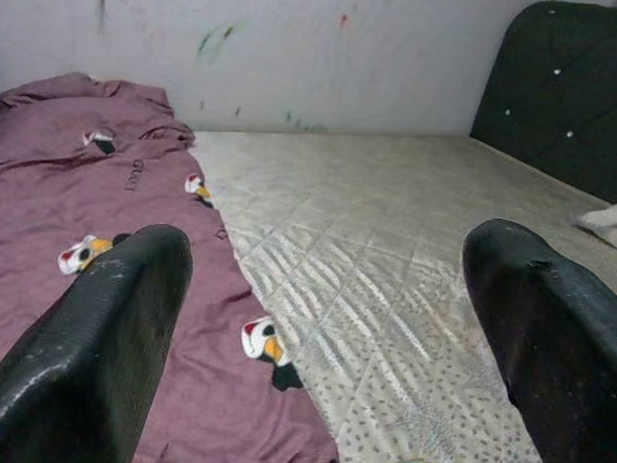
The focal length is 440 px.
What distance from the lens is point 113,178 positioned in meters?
0.922

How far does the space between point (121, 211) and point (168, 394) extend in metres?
0.434

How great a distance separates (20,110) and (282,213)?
678mm

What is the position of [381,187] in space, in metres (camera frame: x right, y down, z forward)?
(0.200, -0.120, 1.207)

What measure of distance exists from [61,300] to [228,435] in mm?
456

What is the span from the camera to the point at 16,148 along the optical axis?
905 millimetres

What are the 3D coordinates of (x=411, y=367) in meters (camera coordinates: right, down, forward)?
(0.148, 0.195, 0.633)

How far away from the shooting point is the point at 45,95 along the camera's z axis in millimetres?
1077

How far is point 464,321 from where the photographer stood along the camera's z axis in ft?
2.462

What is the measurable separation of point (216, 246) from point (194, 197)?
7.64 inches

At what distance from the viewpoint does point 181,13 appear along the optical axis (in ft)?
3.932

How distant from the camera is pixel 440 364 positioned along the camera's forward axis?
2.133 feet

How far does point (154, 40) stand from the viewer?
1.201 m

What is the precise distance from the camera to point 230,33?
1281 millimetres

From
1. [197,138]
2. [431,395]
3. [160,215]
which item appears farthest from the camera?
[197,138]

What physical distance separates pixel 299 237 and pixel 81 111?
642 millimetres

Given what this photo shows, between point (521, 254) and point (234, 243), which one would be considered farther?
point (234, 243)

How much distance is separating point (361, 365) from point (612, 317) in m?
0.586

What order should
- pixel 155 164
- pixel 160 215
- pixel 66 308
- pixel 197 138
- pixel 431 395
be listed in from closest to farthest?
pixel 66 308, pixel 431 395, pixel 160 215, pixel 155 164, pixel 197 138

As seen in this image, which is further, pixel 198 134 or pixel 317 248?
pixel 198 134

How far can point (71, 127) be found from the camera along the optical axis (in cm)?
101.0

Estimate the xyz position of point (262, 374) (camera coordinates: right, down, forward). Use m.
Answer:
(-0.059, 0.179, 0.550)

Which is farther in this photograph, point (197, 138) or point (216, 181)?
point (197, 138)
